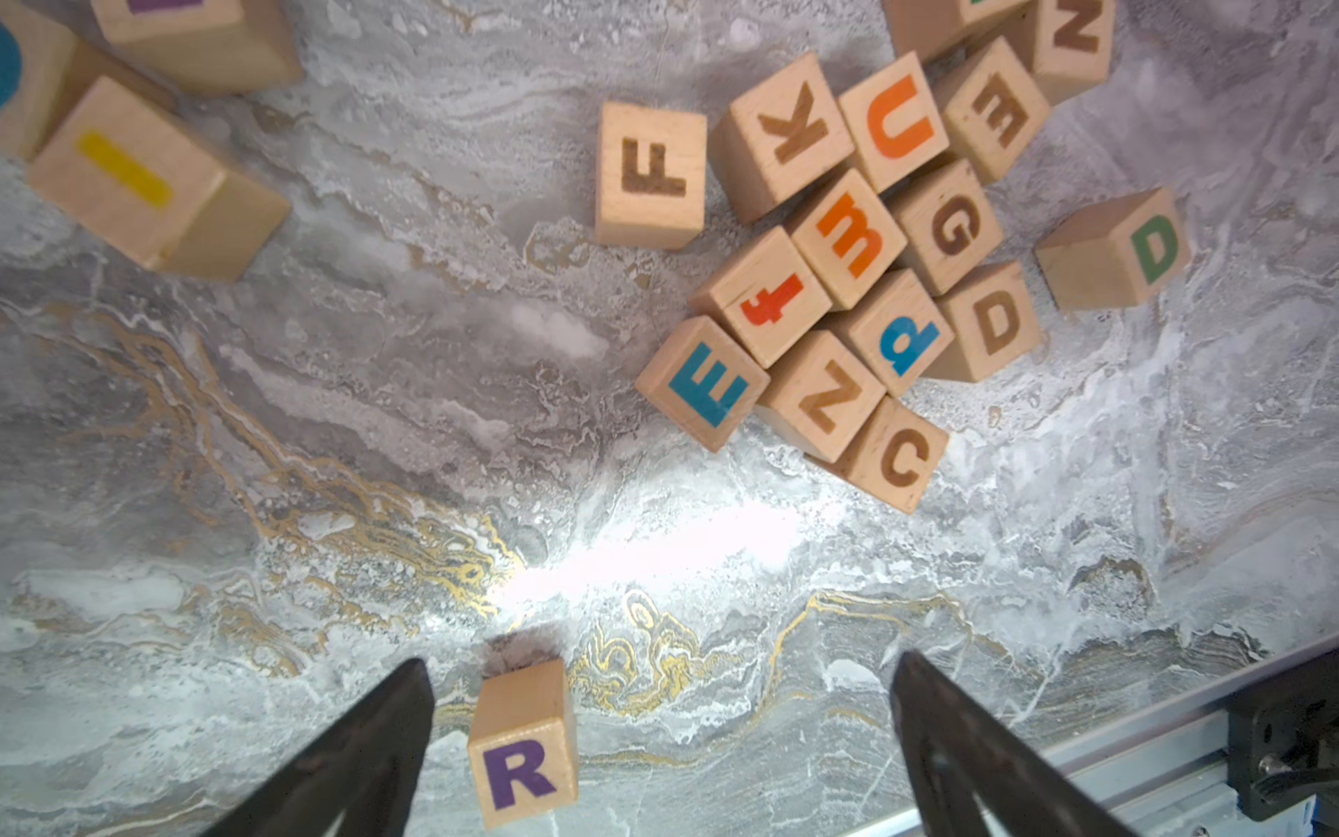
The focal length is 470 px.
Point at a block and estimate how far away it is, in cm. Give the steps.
Pixel: (155, 193)
Opposite edges: (117, 249), (196, 137)
Apparent span = √((196 - 117)² + (249 - 137)²) = 137 px
Real span ≈ 3.1 cm
Distance from the camera = focal length × real span / apparent span = 470 × 3.1 / 137 = 10.6 cm
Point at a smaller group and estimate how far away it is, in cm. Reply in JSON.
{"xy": [872, 266], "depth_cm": 14.9}
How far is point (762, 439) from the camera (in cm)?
18.1
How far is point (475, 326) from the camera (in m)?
0.155
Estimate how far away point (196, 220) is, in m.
0.113
